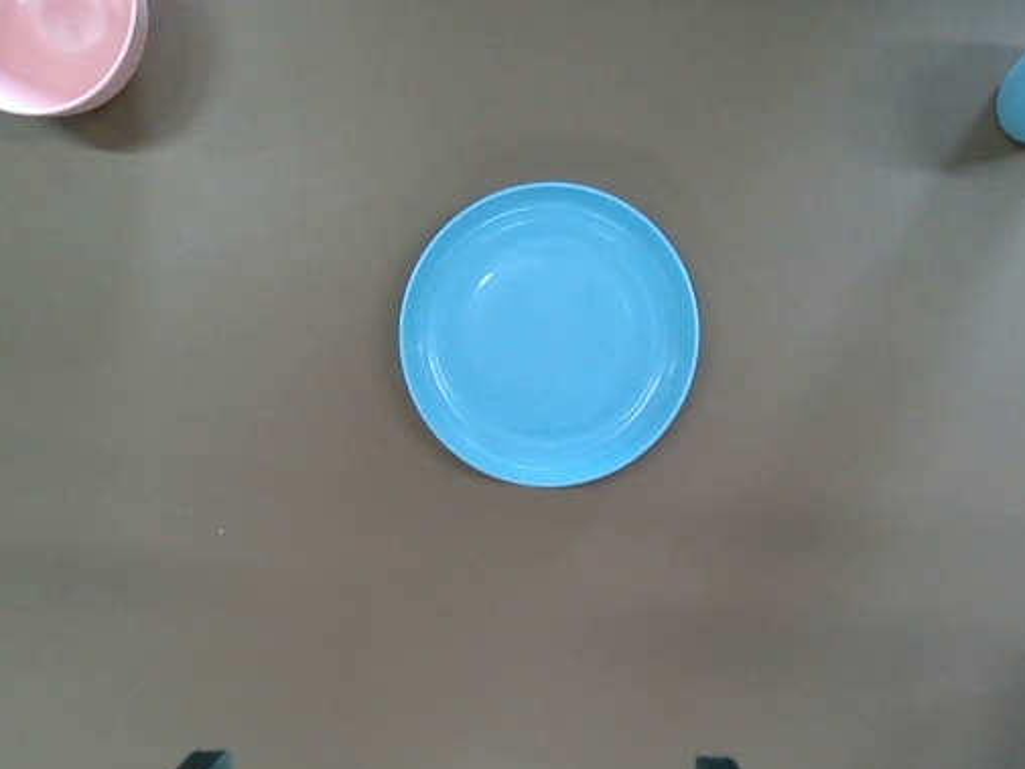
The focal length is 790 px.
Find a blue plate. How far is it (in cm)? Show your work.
Location: (551, 305)
Edges: (550, 183), (550, 485)
Size in the image = 485 - 183 = 302 px
Physical size ≈ 20.1 cm
Distance from the camera = focal length · physical size / size in the image = 790 · 20.1 / 302 = 52.6 cm
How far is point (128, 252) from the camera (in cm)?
53.0
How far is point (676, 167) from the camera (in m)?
0.52
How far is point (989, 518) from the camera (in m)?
0.57
